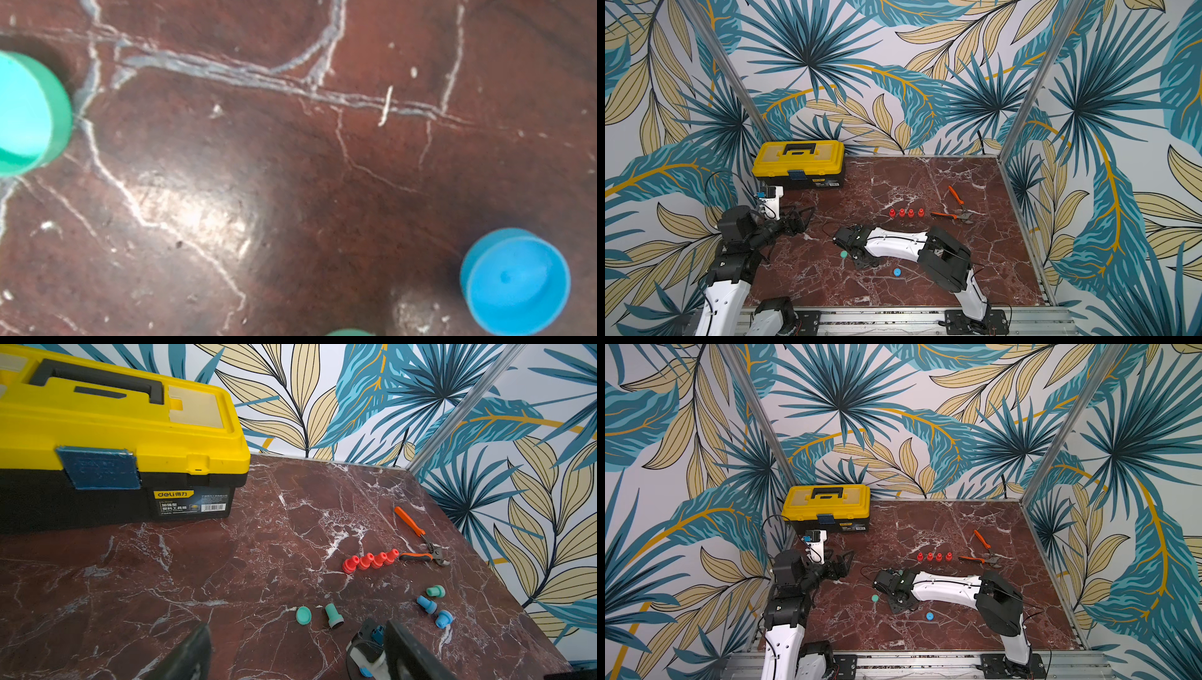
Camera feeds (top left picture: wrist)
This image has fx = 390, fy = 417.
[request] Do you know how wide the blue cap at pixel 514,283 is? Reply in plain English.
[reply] Looks like 2.8 cm.
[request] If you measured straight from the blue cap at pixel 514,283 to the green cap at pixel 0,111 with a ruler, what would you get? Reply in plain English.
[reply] It comes to 13.6 cm.
